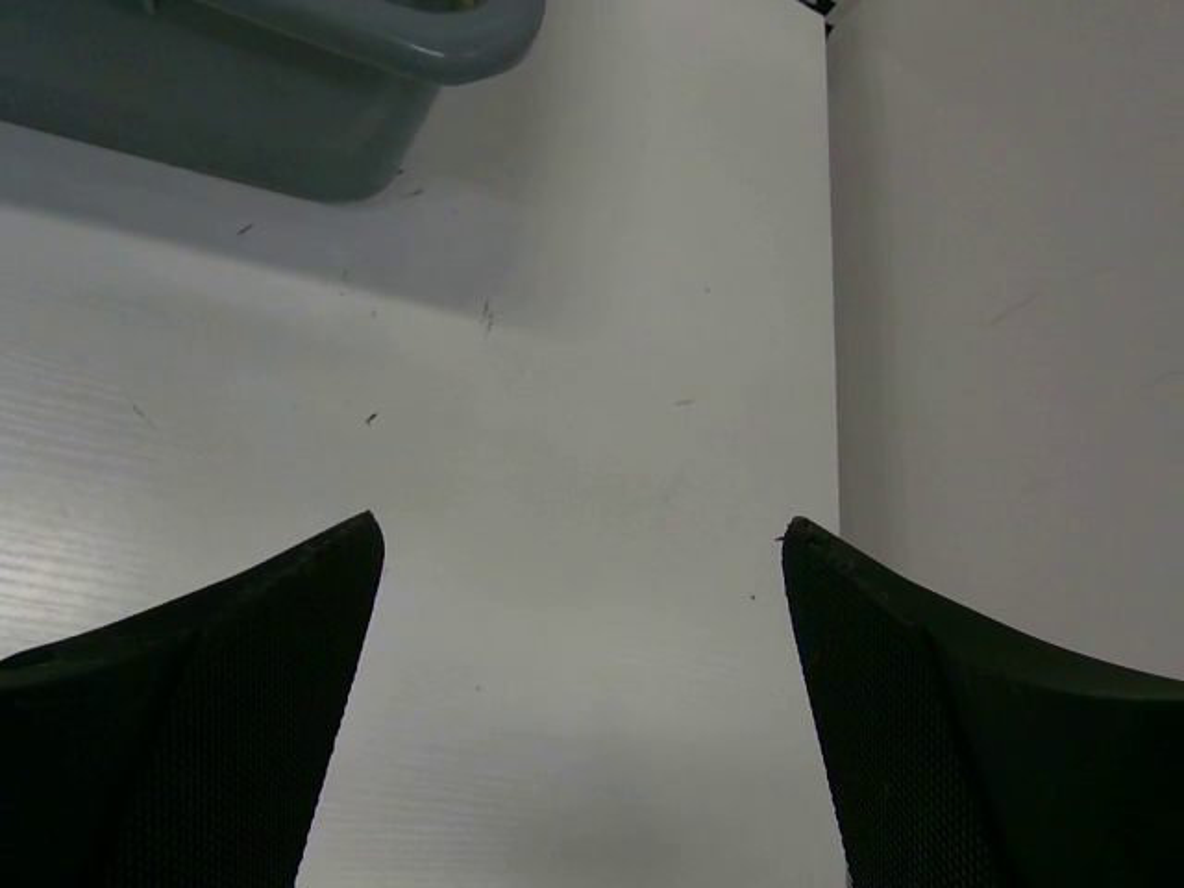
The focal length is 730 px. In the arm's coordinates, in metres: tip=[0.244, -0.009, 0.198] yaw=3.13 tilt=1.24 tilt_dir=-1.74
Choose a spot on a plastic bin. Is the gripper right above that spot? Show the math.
Plastic bin: at (298, 97)
Going straight down, the gripper lands at: (413, 611)
Gap right in the picture ≈ -0.074 m
Gap up in the picture ≈ 0.177 m
Picture right, in the arm's axes = (cos(yaw), sin(yaw)) = (cos(3.13), sin(3.13)) = (-1.000, 0.012)
Picture up, in the arm's axes = (-sin(yaw), cos(yaw)) = (-0.012, -1.000)
Move = gap right × picture right + gap up × picture up = -0.074 × (-1.000, 0.012) + 0.177 × (-0.012, -1.000) = (0.072, -0.178) m
Goal = tip + move = (0.244, -0.009) + (0.072, -0.178) = (0.316, -0.187) m
Length of the move = √(0.072² + (-0.178)²) = 0.192 m
Lined up (within 0.02 m)? 0.192 ≥ 0.02, so no
